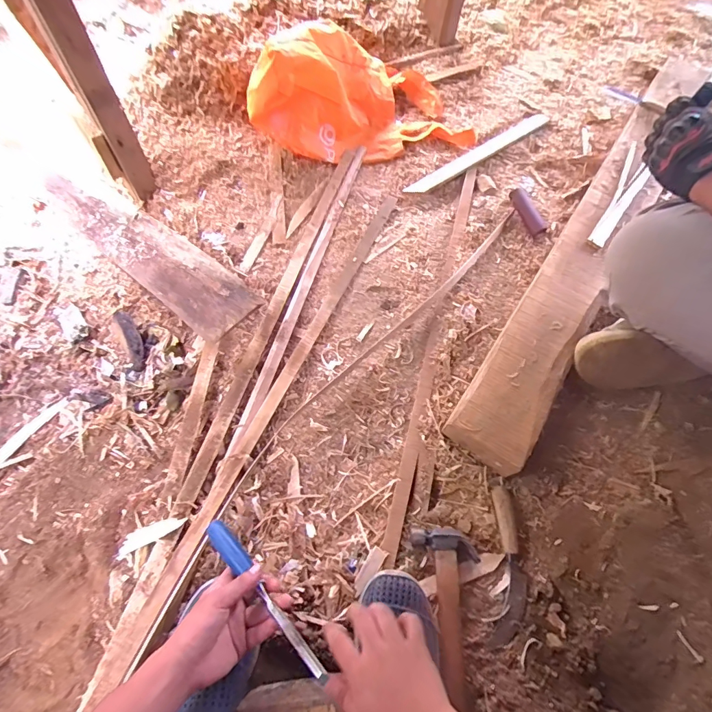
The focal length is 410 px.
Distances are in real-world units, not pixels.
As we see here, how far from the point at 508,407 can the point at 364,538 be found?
0.947ft

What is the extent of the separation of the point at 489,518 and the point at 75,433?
656mm

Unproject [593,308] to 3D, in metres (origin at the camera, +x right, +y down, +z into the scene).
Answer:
(0.409, -0.082, 0.710)

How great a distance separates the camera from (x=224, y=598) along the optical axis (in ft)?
1.467

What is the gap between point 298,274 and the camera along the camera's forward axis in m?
0.798

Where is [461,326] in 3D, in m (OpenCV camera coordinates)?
(0.189, -0.052, 0.735)

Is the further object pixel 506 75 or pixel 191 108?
pixel 506 75

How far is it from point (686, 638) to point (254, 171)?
1.087 m

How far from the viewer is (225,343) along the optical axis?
2.382ft

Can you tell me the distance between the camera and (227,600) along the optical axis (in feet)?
1.470

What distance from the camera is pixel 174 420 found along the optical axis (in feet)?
2.224

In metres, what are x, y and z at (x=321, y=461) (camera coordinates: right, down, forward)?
(-0.055, 0.166, 0.652)

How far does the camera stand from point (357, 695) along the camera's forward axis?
0.413 meters

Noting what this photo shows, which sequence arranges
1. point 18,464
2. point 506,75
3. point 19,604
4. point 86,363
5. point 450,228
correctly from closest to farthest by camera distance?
1. point 19,604
2. point 18,464
3. point 86,363
4. point 450,228
5. point 506,75

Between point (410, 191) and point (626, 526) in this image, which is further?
point (410, 191)

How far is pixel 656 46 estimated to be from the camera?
110.1cm

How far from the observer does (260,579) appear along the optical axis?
19.10 inches

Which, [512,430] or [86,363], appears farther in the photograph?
[86,363]

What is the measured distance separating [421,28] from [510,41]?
10.13 inches

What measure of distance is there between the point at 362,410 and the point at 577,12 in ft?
4.430

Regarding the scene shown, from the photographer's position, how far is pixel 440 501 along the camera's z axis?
631mm

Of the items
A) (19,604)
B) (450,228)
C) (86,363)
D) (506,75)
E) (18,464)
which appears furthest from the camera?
(506,75)

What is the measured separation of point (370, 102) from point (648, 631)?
1115 millimetres
